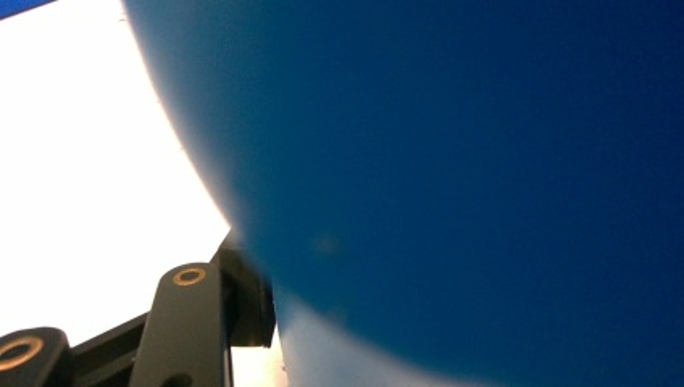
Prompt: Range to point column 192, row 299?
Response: 7.4 cm

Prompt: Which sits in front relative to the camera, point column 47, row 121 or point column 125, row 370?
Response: point column 125, row 370

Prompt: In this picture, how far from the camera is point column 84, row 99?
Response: 23.9 cm

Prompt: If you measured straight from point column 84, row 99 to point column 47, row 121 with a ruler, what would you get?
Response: 2.7 cm

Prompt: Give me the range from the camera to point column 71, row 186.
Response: 19.2 cm

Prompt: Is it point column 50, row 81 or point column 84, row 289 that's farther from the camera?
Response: point column 50, row 81

